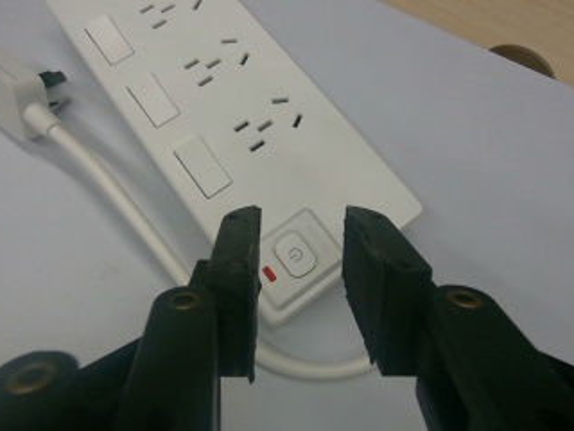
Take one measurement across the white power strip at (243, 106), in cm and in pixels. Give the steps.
Actual span ~ 8.6 cm
Edge pixels: (158, 167), (299, 68)
Span in pixels = sqrt((299 - 158)**2 + (167 - 68)**2) = 172 px
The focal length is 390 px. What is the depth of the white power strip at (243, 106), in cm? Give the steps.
Distance from the camera = focal length * actual span / span in pixels = 390 * 8.6 / 172 = 19.5 cm
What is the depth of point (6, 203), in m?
0.200
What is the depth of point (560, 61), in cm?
24.7
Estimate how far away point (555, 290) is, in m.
0.185
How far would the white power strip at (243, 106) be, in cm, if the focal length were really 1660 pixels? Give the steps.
Distance from the camera = focal length * actual span / span in pixels = 1660 * 8.6 / 172 = 83.0 cm
